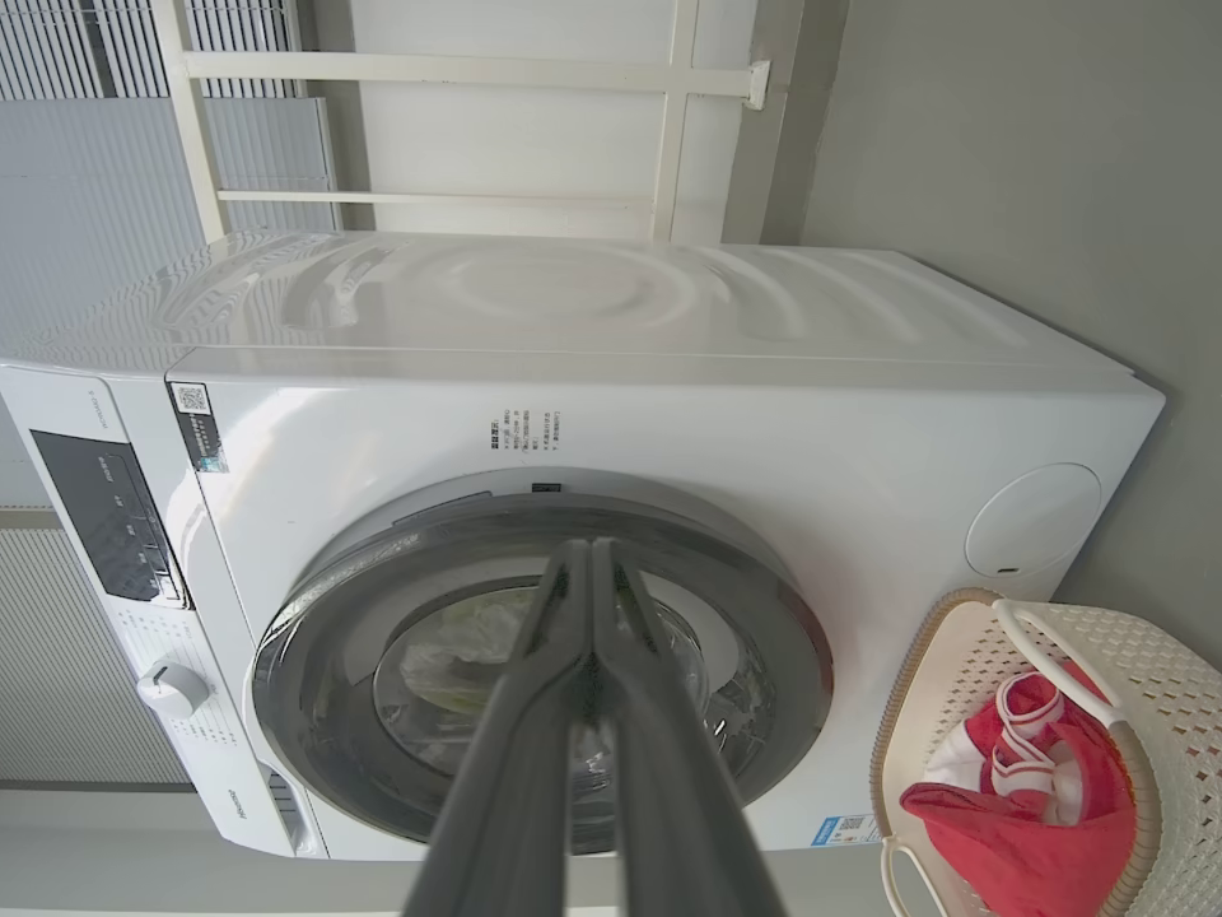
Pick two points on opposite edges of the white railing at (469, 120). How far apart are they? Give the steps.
True span ≈ 75.4 cm
Edge pixels: (177, 120), (684, 120)
Span in the image = 684 - 177 = 507 px
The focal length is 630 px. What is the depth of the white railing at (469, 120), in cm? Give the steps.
Depth = focal length · true span / span in the image = 630 · 75.4 / 507 = 93.7 cm
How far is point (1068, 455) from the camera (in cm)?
40.9
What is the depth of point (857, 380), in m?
0.401
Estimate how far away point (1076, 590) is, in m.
0.485
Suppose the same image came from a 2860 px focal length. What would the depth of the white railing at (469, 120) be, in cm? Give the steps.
Depth = focal length · true span / span in the image = 2860 · 75.4 / 507 = 425.3 cm
